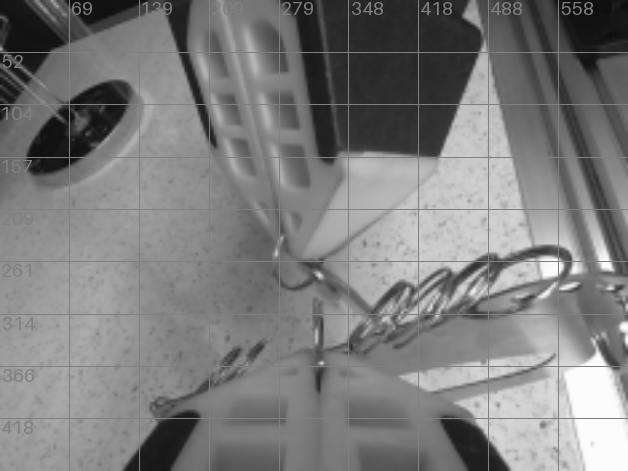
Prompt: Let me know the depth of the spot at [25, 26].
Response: 0.665 metres

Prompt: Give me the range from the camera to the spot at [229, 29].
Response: 0.076 metres

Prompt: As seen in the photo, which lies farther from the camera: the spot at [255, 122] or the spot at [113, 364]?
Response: the spot at [113, 364]

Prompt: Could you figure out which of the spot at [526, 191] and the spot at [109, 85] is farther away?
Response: the spot at [109, 85]

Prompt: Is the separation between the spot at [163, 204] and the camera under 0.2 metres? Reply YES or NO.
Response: NO

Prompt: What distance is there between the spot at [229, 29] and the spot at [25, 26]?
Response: 0.833 metres

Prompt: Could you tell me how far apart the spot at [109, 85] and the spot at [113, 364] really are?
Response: 0.366 metres

